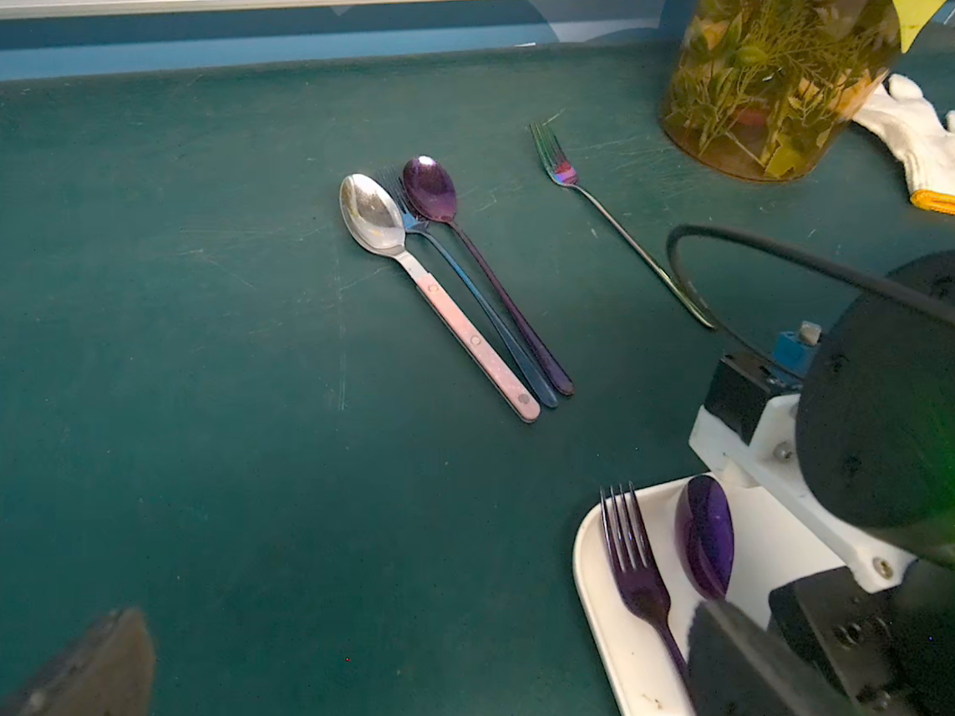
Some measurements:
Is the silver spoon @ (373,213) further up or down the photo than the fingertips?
Up
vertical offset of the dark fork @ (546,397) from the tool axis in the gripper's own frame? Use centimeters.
Down 11.6 cm
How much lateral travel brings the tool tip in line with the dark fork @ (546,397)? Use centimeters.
Right 7.5 cm
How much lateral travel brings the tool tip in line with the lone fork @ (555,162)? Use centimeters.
Right 11.0 cm
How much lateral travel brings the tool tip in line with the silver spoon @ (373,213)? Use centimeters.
Left 3.3 cm
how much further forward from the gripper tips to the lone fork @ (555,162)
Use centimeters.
Approximately 39.0 cm
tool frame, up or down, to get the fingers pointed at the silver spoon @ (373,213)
Down
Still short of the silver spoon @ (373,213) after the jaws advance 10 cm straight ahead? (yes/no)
Yes
